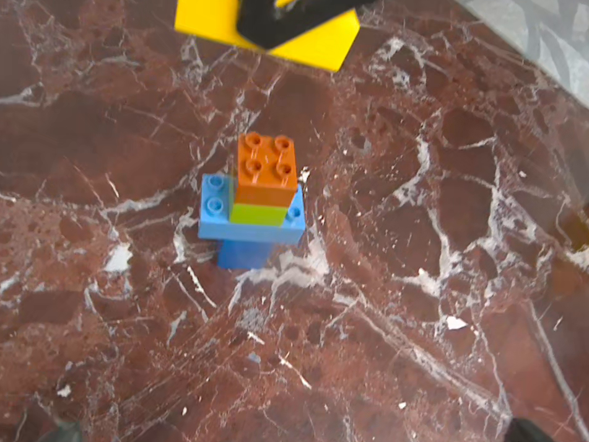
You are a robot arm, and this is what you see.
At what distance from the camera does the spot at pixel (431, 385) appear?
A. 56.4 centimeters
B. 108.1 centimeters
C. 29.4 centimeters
C.
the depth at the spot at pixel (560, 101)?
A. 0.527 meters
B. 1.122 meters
A.
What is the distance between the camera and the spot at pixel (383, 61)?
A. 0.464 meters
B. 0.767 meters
A.
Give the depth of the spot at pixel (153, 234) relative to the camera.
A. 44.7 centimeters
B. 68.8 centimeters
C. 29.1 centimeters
C.
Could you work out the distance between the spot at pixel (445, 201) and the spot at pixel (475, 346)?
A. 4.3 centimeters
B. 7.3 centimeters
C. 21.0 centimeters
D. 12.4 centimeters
D.
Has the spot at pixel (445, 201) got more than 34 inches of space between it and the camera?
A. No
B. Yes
A.
